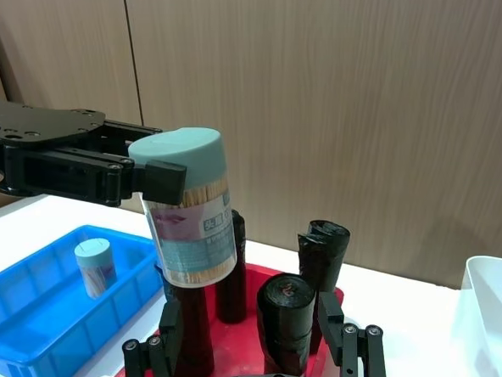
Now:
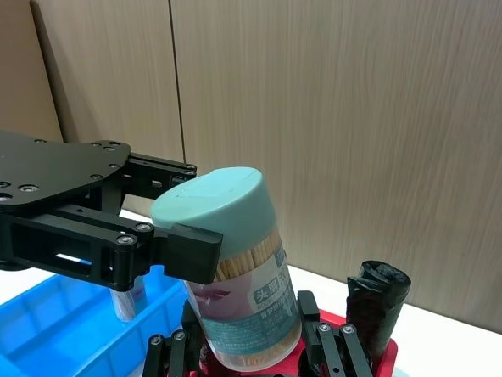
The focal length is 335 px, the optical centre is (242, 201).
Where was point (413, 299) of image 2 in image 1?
[360, 261]
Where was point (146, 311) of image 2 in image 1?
[117, 283]
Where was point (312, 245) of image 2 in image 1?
[270, 220]
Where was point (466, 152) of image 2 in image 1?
[395, 127]
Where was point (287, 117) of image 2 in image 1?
[241, 101]
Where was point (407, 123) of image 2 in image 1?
[346, 103]
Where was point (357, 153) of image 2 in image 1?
[305, 132]
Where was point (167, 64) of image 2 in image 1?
[124, 52]
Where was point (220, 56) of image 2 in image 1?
[177, 45]
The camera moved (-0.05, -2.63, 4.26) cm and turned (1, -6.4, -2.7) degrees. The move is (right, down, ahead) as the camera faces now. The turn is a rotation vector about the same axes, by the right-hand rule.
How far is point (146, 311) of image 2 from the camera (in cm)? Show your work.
Match in image 1: (117, 283)
Lens distortion: small
Corrected for the turn = (117, 283) rotated by (-1, 6.4, 2.7) degrees = (154, 281)
Disparity in y = 281 − 311 = -30 px
Pixels from centre = 281 − 201 = 80 px
Depth = (focal length × move down − pixels from centre × move ahead) / disparity = (335 × (-2.63) − 80 × 4.26) / (-30) = (-881.05 − 340.8) / (-30) = -1221.85 / (-30) = 40.7 cm
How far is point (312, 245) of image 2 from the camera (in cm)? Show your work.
Match in image 1: (270, 220)
Lens distortion: small
Corrected for the turn = (270, 220) rotated by (-1, 6.4, 2.7) degrees = (307, 228)
Disparity in y = 228 − 245 = -17 px
Pixels from centre = 228 − 201 = 27 px
Depth = (focal length × move down − pixels from centre × move ahead) / disparity = (335 × (-2.63) − 27 × 4.26) / (-17) = (-881.05 − 115.02) / (-17) = -996.07 / (-17) = 58.6 cm
